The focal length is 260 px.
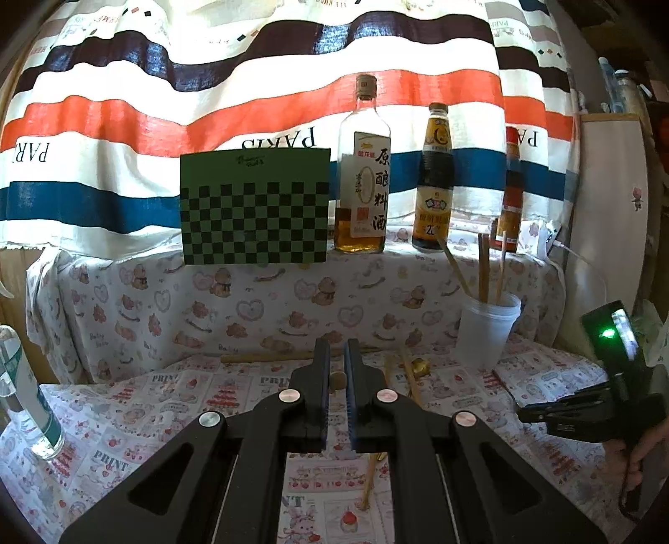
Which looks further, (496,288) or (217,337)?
(496,288)

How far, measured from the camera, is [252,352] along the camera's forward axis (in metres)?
0.34

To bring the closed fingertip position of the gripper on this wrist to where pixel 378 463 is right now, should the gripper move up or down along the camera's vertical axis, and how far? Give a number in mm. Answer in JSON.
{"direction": "down", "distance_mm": 132}

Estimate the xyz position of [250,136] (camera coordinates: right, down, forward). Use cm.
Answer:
(-12.8, -22.2, 34.1)

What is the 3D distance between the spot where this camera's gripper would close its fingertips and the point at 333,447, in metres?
0.15

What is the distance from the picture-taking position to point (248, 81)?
0.861 ft

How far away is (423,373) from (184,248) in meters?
0.34

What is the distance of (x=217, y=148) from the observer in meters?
0.32

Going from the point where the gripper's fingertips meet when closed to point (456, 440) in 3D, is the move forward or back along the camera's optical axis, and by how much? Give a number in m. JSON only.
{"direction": "back", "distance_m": 0.077}

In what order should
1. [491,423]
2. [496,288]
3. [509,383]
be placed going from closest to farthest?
[491,423] → [509,383] → [496,288]

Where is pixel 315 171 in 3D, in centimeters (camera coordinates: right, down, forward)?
(-1.8, -11.6, 26.0)

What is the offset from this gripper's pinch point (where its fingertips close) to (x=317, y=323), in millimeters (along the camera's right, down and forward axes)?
(-20, 23, 208)

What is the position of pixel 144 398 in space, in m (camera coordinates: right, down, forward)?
(-0.251, 0.158, 0.247)

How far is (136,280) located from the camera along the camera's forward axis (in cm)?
28.5

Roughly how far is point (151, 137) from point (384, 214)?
362 mm

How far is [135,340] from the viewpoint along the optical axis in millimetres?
309

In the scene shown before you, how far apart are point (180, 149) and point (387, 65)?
0.34 meters

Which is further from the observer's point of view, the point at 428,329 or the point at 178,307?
the point at 428,329

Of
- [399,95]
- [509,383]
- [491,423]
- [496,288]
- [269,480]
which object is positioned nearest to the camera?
[269,480]

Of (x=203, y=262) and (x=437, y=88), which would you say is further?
(x=437, y=88)

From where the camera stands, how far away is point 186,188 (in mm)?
242

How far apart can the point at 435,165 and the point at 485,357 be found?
0.970 ft

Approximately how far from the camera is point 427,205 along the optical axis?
14.24 inches

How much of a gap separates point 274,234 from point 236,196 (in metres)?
0.06

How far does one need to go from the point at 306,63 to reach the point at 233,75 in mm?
113

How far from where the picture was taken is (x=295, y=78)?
0.967 ft

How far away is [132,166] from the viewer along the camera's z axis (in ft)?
0.82
